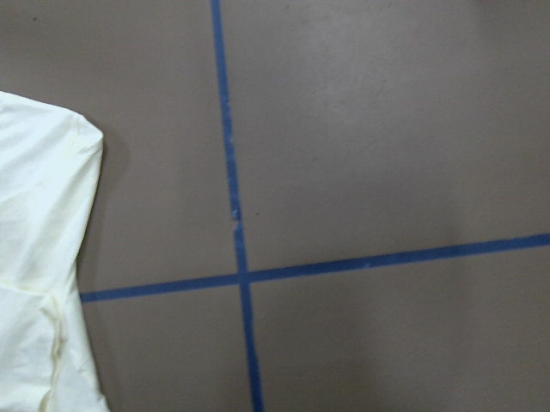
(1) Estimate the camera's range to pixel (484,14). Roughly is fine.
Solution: 37 cm
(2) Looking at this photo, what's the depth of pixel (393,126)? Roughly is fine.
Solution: 37 cm
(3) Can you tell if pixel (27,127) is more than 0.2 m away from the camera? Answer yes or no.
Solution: yes
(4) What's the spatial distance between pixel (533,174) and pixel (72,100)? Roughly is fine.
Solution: 46 cm
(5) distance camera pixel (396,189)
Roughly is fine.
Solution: 36 cm
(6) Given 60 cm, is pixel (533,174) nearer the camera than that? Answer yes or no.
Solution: yes
